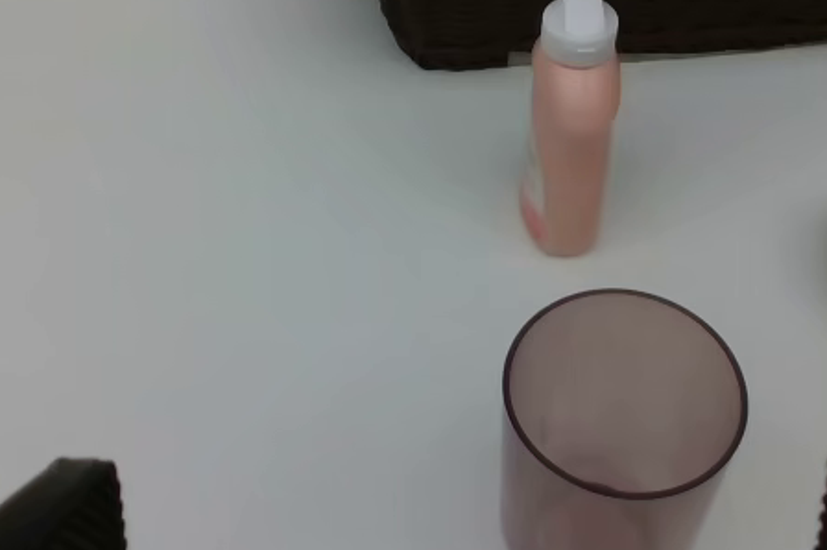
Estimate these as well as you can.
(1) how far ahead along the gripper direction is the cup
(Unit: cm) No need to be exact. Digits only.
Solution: 21
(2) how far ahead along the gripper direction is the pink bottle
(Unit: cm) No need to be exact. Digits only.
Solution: 29
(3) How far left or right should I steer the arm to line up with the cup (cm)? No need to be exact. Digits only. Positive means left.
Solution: -6
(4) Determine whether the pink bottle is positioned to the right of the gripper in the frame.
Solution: Yes.
